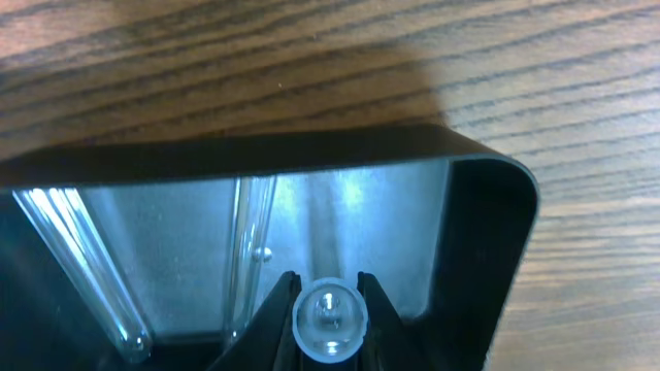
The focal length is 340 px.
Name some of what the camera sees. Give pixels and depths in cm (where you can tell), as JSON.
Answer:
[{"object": "clear test tube", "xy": [330, 316]}, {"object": "tray", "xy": [485, 196], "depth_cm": 11.9}]

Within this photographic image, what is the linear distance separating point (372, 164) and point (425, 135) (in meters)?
0.03

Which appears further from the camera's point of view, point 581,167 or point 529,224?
point 581,167

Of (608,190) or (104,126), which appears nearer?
(104,126)

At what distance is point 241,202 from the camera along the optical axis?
0.453 ft

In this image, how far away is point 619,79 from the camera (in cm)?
12.5

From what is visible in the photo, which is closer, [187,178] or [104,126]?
[187,178]

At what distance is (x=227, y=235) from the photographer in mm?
146

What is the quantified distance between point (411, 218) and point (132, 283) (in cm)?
13.2

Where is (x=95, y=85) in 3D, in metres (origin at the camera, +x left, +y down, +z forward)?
(0.079, -0.035, 0.113)

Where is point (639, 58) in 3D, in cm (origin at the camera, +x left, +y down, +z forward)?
(-11.2, -4.7, 12.1)

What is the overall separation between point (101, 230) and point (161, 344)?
7.4 centimetres

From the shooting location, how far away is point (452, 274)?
0.491 ft

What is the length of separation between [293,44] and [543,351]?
0.766ft

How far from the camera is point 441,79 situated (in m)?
0.12

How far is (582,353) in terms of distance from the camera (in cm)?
21.5

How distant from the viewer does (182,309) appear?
0.17 meters

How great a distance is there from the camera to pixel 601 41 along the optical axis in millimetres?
117
